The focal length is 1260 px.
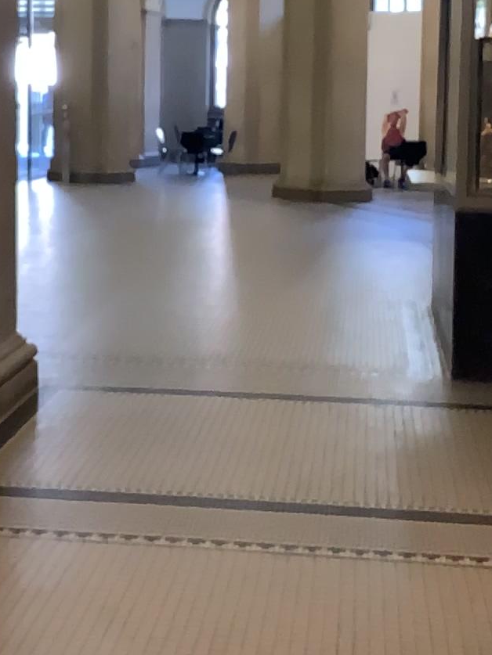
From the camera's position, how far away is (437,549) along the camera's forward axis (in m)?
4.47

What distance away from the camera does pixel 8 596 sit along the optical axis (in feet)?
13.1

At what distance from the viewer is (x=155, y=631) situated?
12.4 ft

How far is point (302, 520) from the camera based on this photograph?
185 inches

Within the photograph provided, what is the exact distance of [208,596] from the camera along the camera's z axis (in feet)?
13.2
